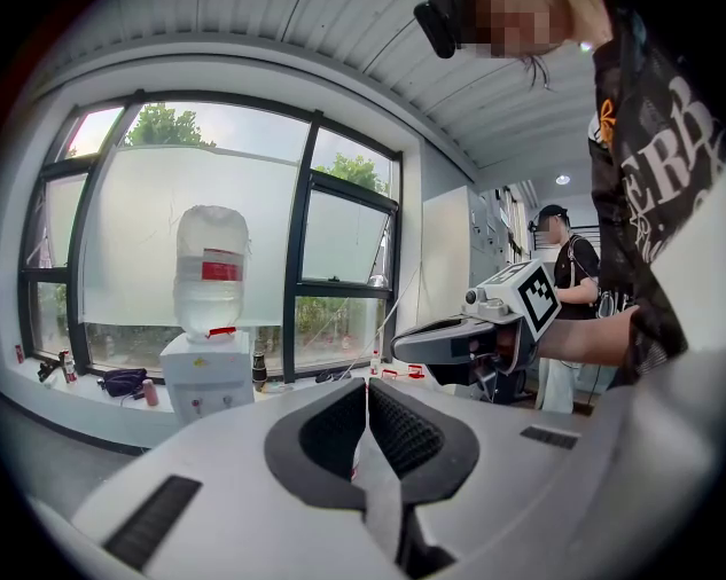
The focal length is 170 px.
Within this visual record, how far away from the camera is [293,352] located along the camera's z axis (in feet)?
3.60

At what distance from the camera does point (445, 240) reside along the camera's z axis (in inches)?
46.22

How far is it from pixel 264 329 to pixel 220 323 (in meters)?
0.66

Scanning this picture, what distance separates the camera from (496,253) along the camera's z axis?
127.4 centimetres

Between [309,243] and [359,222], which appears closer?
[309,243]

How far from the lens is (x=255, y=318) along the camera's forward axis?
3.423ft

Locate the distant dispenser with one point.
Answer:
[204, 385]

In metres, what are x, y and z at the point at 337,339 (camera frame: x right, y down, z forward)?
(-0.211, 0.417, 1.408)

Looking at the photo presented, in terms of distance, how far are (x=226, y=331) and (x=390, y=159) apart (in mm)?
2051

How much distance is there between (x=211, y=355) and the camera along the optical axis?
420 millimetres

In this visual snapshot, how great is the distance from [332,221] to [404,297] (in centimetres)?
87.3

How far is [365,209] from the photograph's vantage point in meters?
1.45

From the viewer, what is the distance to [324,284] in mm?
1239

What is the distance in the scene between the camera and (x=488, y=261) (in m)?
1.17

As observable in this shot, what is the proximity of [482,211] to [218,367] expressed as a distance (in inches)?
70.55

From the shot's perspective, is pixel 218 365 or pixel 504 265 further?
pixel 504 265

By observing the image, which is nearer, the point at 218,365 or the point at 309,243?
the point at 218,365

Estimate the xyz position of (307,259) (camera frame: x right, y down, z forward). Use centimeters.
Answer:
(-39.4, -21.8, 120.4)
